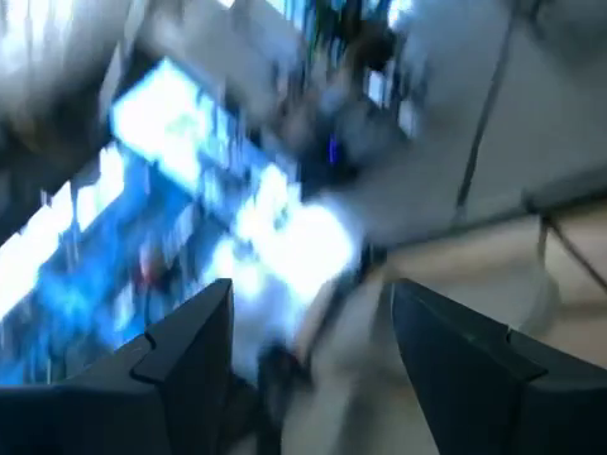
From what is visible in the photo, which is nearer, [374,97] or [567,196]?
[567,196]

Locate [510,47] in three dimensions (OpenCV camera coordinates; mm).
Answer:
(1602, -1399, 3254)

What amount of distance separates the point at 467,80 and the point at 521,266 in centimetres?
344.3

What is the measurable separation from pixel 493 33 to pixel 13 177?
12.622 feet

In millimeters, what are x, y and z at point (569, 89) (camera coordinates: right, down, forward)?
(1557, -811, 2469)

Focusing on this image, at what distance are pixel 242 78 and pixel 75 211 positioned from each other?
1732mm

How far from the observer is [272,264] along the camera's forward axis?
3474mm

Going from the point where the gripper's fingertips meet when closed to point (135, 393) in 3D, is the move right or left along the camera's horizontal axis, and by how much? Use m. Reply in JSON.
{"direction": "left", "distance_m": 0.027}

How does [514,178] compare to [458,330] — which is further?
[514,178]

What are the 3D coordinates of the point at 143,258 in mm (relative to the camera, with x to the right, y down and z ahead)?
(-1290, 249, 3274)

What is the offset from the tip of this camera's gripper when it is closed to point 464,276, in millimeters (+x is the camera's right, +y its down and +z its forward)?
(146, 27, 287)

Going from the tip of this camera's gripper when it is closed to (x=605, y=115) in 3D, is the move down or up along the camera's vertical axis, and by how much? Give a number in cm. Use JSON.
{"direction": "up", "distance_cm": 58.0}

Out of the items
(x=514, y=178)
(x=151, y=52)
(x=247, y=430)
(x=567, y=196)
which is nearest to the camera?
(x=247, y=430)

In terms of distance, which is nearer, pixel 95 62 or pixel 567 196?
pixel 567 196

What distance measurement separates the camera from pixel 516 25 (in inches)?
125.24

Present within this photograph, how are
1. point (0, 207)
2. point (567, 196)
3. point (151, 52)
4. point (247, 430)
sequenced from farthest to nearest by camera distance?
point (151, 52) → point (0, 207) → point (567, 196) → point (247, 430)

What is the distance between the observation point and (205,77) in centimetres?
347.2

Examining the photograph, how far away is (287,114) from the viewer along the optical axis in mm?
3540

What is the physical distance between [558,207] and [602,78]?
2.279 meters

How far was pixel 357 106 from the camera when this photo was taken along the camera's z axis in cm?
357.3

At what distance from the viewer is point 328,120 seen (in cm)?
356.3

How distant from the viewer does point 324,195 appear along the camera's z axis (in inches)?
149.50

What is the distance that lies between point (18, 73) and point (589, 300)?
3.516 m

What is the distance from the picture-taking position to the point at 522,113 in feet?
8.780

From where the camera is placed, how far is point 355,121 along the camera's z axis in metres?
3.582

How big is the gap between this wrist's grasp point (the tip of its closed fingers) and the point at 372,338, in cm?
31.4

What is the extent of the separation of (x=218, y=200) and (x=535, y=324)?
335.5 centimetres
